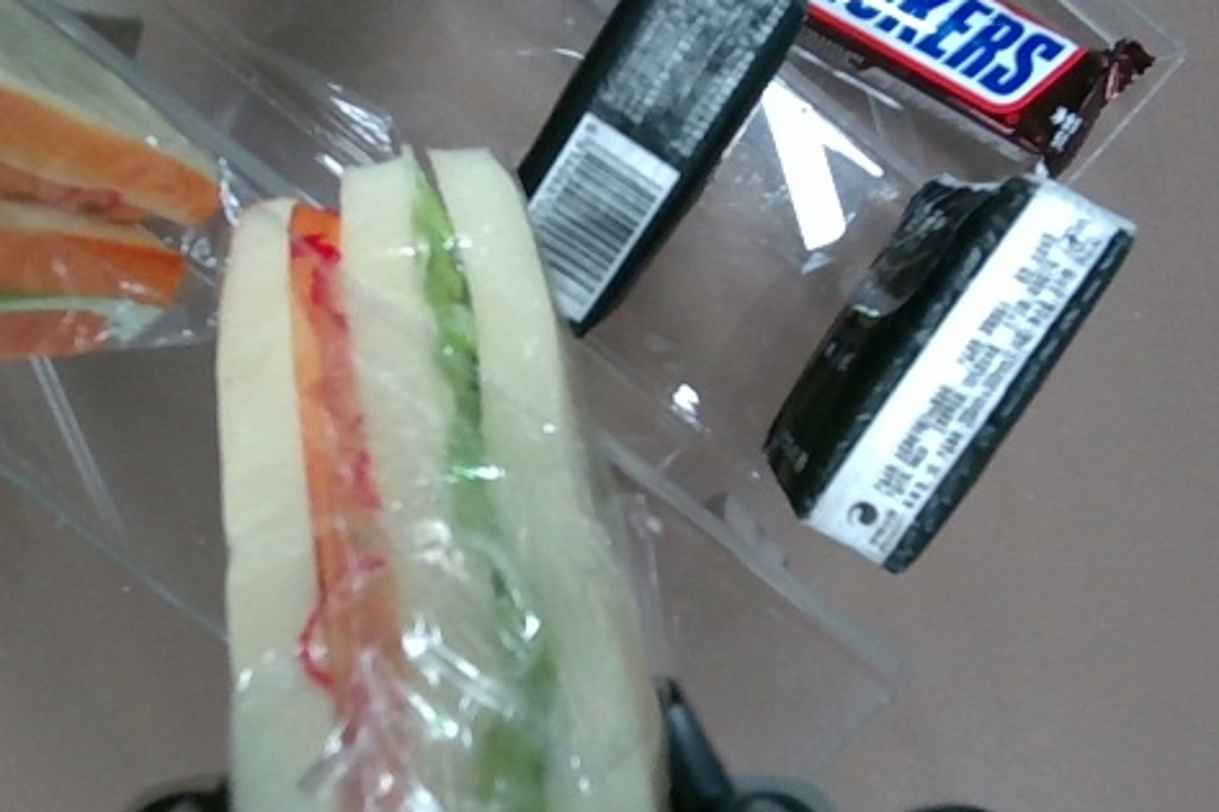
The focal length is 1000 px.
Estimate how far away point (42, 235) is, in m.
0.15
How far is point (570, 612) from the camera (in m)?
0.11
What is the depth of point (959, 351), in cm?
17.6
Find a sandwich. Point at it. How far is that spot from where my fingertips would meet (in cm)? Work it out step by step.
Where the fingertips would meet: at (495, 714), depth ≈ 15.5 cm
Sandwich: at (447, 717), depth ≈ 10.0 cm
Ahead = object depth − fingertip depth = 10.0 − 15.5 = -5.5 cm
Right of the fingertips ≈ -0.1 cm
Down from the fingertips ≈ -1.8 cm
Total distance = √(ahead² + right² + down²) = √((-5.5)² + (-0.1)² + (-1.8)²) = 5.8 cm
